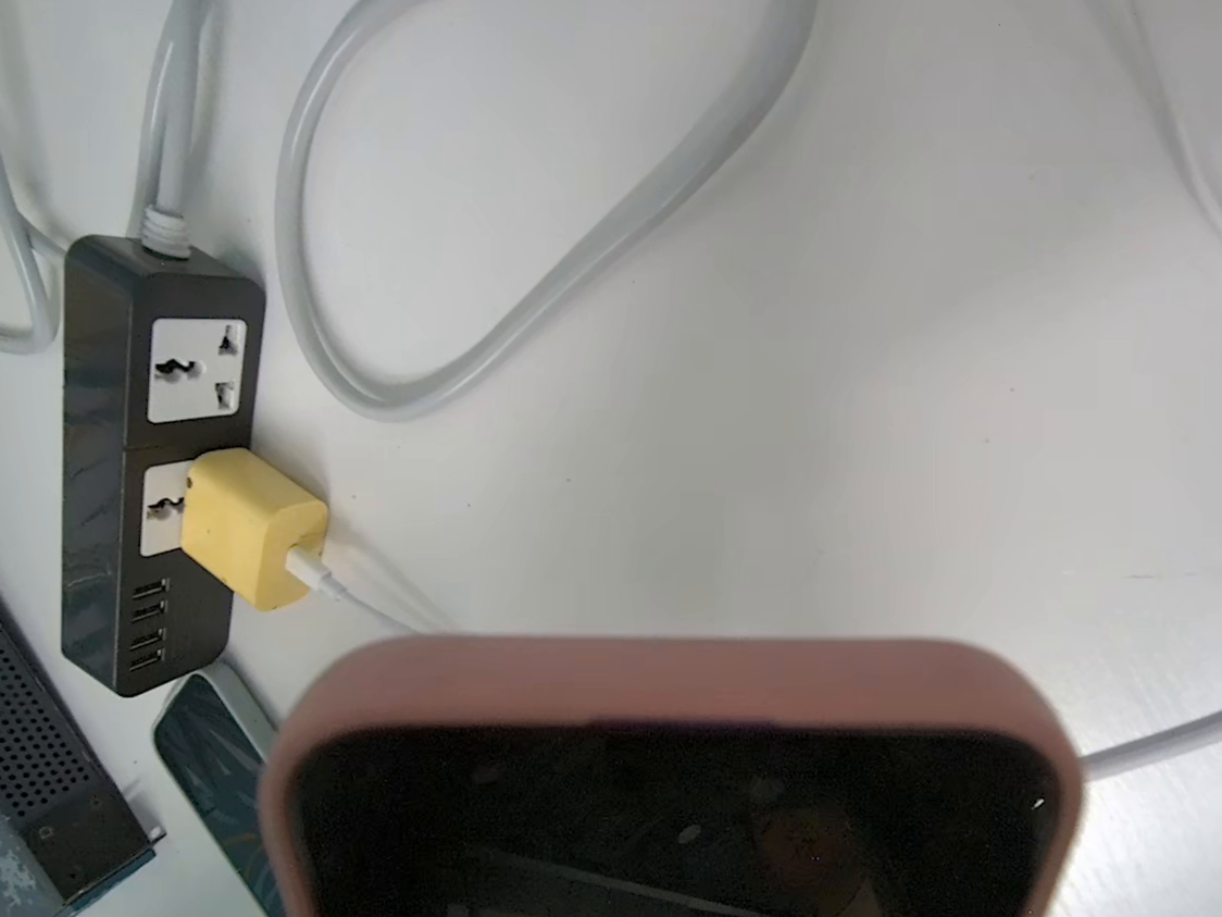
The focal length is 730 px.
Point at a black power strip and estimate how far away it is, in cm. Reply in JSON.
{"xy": [161, 322], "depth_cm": 23.7}
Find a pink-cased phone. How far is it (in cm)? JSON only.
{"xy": [414, 680], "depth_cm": 6.3}
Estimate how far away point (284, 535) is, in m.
0.265
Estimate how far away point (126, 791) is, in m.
0.390
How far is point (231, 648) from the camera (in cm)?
32.5
